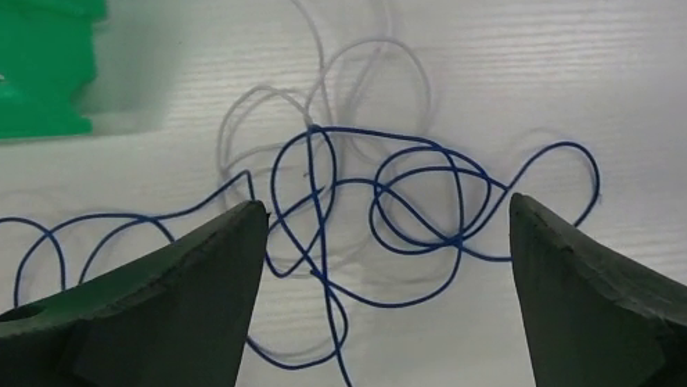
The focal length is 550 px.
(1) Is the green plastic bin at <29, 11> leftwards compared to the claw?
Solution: yes
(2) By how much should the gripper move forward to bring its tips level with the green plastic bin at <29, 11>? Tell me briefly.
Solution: That'd be 8.2 centimeters.
